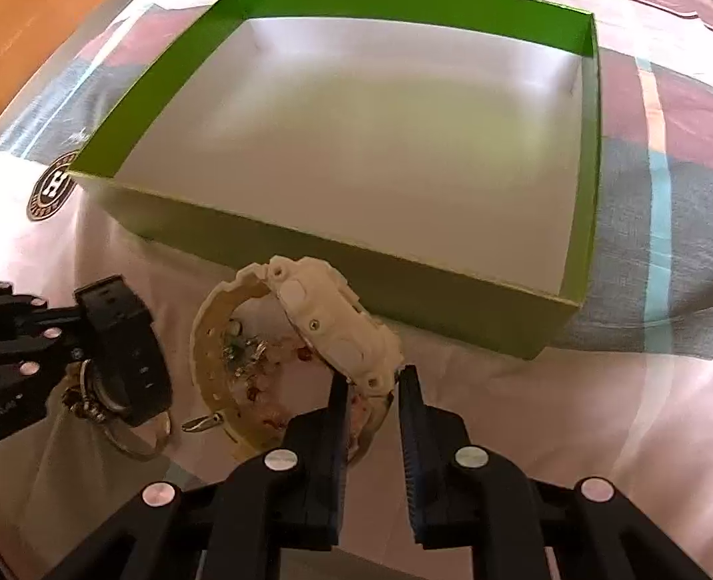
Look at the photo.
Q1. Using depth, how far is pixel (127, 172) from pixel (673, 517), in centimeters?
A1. Roughly 39.0 centimeters.

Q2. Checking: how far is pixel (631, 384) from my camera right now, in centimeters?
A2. 16.1 centimeters, roughly.

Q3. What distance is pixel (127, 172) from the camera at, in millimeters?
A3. Depth: 247 millimeters.

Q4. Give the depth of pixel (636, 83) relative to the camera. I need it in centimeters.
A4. It's 24.8 centimeters away.

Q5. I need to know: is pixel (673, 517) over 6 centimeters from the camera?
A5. Yes.

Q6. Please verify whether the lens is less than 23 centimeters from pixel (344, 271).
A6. Yes.

